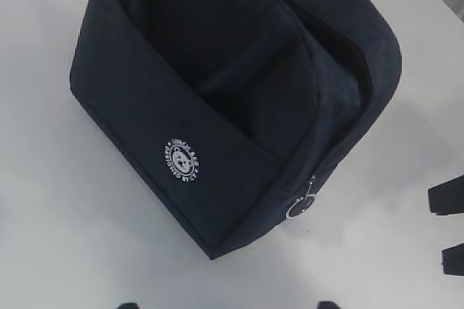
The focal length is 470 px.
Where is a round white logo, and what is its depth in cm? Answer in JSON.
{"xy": [183, 162], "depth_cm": 34.3}
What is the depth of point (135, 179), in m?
0.407
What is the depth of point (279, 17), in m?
0.255
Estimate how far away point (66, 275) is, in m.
0.350
